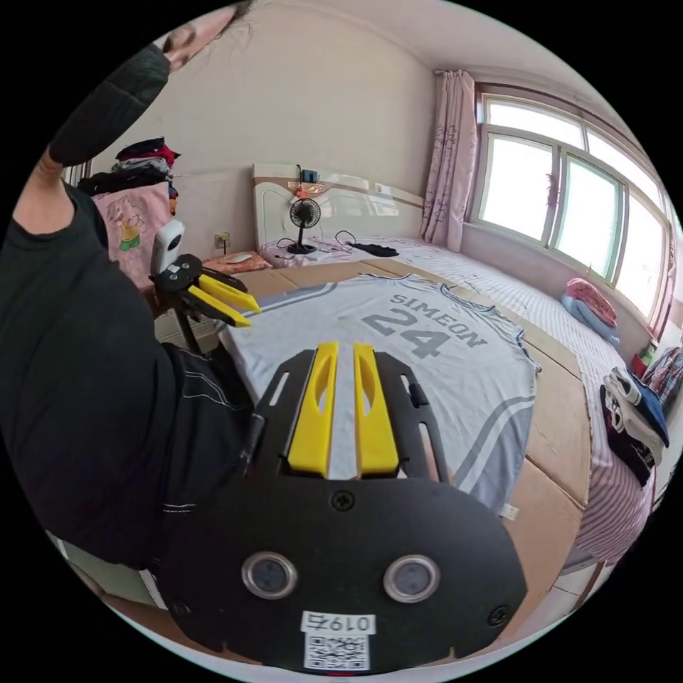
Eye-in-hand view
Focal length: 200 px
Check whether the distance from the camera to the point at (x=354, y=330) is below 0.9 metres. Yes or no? Yes.
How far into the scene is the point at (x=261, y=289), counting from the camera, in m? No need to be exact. 0.75 metres.
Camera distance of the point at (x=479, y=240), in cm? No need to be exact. 223 centimetres.
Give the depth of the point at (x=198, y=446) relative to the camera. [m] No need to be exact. 0.24 metres.
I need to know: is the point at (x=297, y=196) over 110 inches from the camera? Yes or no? No.
